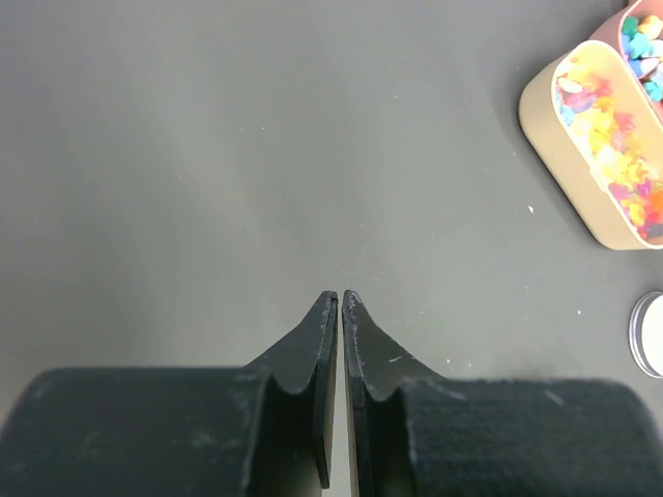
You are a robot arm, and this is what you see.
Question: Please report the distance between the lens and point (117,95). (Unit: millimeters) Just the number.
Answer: 250

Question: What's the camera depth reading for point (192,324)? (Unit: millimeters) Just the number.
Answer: 255

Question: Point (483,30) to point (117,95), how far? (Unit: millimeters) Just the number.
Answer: 303

